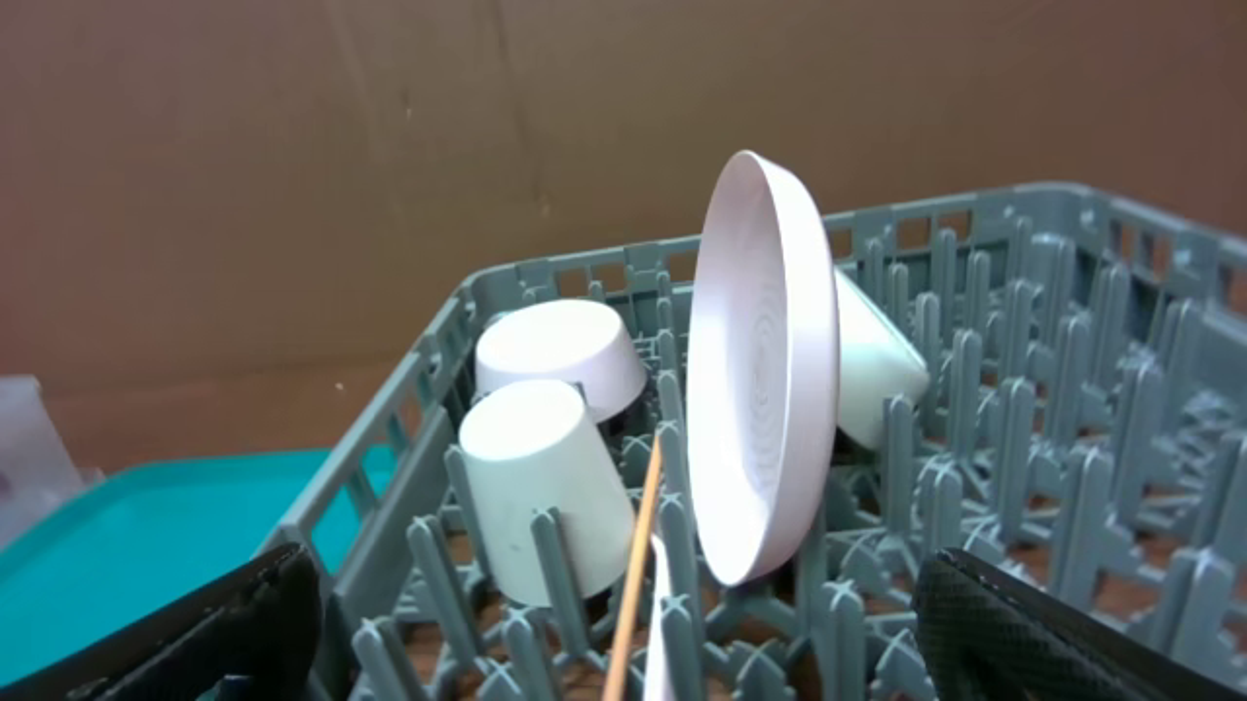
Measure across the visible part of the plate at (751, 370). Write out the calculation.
Real span: about 14.7 cm
Edges: (762, 158), (762, 573)
Span in pixels = 573 - 158 = 415 px
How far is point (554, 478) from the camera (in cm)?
26.8
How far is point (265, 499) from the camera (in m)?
0.468
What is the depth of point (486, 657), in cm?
30.2
